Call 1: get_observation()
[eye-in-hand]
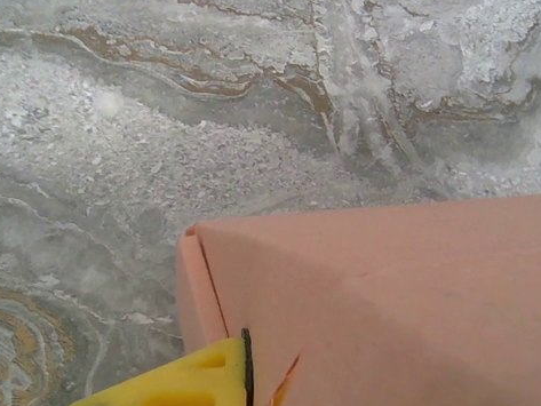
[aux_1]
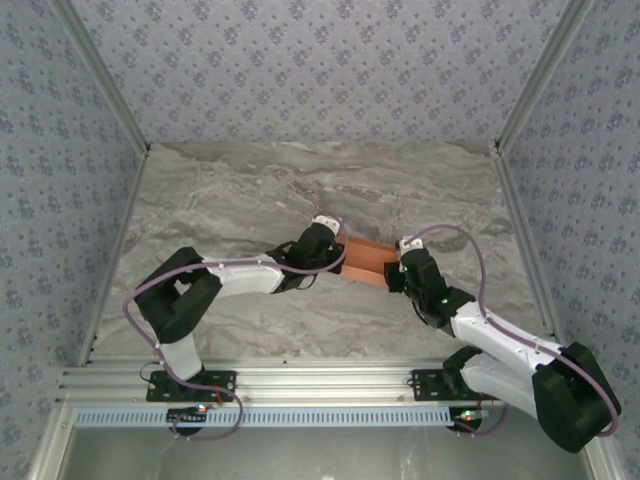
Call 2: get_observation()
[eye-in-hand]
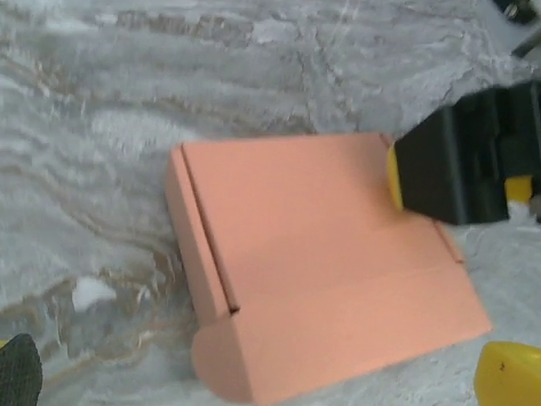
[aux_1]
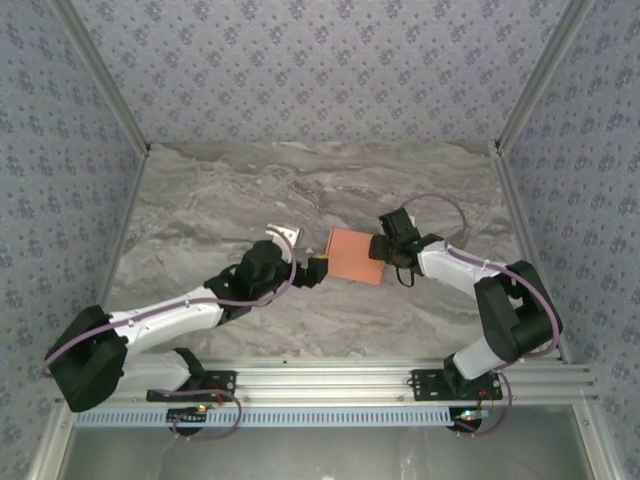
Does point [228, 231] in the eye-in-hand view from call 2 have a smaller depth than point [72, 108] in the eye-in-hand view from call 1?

No.

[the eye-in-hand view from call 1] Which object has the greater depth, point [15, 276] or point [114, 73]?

Point [114, 73].

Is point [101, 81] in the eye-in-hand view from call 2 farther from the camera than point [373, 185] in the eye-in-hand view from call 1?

Yes.

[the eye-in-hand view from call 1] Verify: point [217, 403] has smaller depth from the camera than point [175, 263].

Yes.

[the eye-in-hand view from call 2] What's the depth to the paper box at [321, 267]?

8.9 inches.

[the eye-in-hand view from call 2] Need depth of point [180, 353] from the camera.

9.0 inches.

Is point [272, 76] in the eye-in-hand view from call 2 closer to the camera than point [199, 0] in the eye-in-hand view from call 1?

No.

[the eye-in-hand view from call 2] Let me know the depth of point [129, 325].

9.0 inches.

